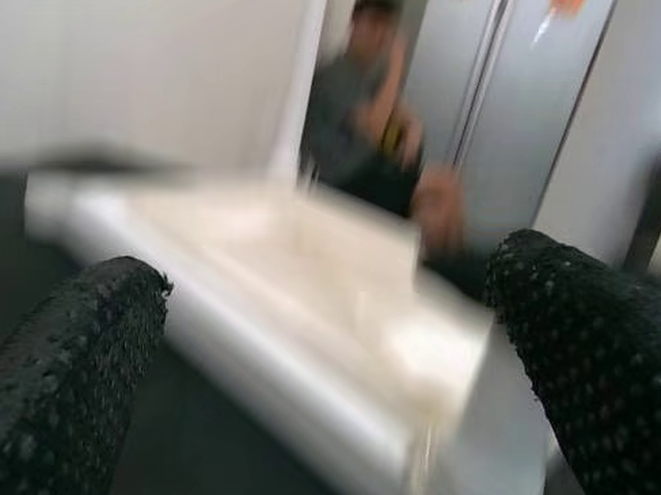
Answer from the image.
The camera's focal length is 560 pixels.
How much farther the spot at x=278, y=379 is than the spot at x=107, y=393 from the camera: 28.3 cm.
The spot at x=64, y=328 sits 6.8 cm from the camera.
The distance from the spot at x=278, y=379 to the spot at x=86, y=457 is 29.5 cm.
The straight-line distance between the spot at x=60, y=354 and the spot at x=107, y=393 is 1.2 cm.
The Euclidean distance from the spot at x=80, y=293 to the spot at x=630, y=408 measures 7.2 cm.
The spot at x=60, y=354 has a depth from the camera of 6.4 cm.
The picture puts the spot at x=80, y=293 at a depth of 7.6 cm.
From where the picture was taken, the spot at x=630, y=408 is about 6.8 cm away.
